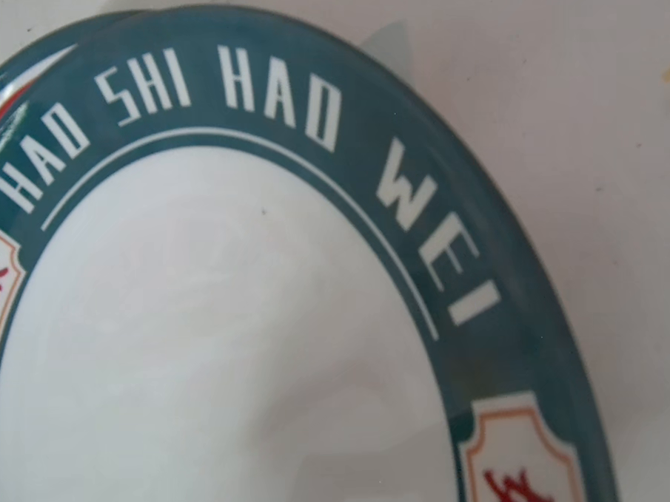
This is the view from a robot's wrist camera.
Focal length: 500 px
How far is the point at (168,164) from me, looking through this camera? (in cm) Leave out the unit.
13.7

I'd like to know which is nearer the camera: the point at (55,51) or the point at (424,237).
point at (424,237)

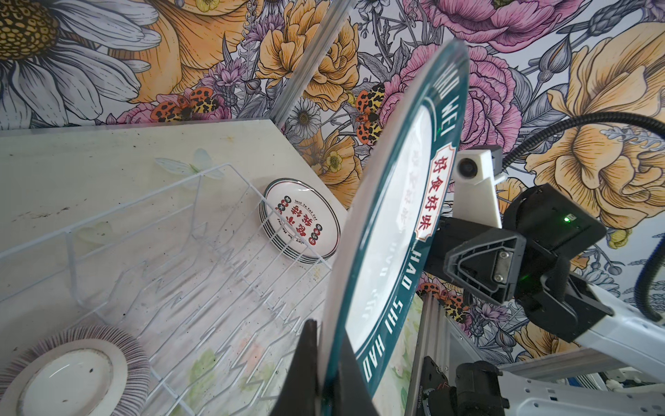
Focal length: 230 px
How far is the point at (426,176) from me, looking through this camera? (in cm) Leave out the unit.
17.6

I'd like to know which is nearer the camera: the point at (496,374) or the point at (321,131).
point at (496,374)

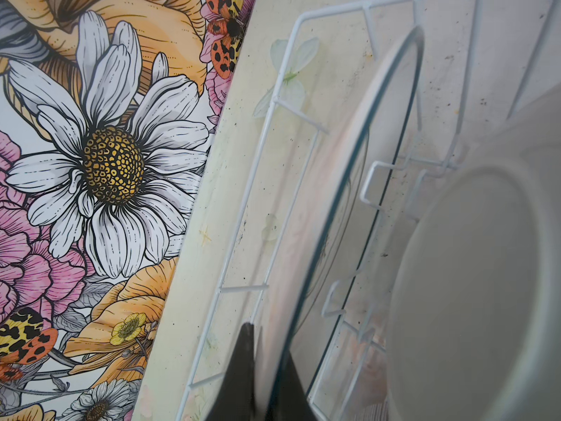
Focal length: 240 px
How far is the point at (52,239) from me, looking through this camera? (in cm) Leave out the unit.
28.7

I'd like to know which is nearer the camera: the point at (34,336) or the point at (68,133).
point at (68,133)

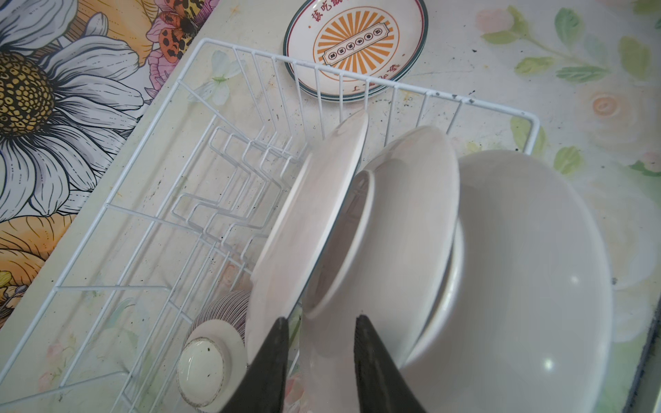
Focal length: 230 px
How far is the point at (413,288) from me, looking through this camera? (in cm) Leave out the unit.
9.4

I'd like to know which is nearer the camera: the point at (243,159) or the point at (365,245).
point at (365,245)

